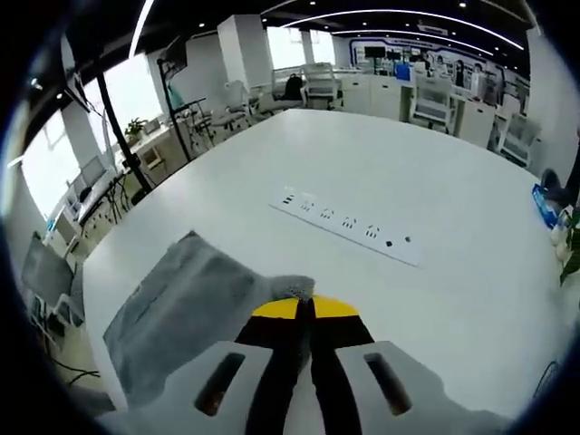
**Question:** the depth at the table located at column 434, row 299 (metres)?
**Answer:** It's roughly 0.19 m from the lens.

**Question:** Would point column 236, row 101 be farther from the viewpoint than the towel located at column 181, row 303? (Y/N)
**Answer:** Y

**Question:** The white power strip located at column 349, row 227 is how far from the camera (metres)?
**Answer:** Estimated at 0.30 m.

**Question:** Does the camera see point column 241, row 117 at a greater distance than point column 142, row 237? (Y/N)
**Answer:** Y

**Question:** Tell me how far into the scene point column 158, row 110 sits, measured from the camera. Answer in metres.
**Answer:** I'd say 2.93 m.

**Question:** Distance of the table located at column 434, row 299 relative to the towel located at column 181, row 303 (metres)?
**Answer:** I get 0.35 m.

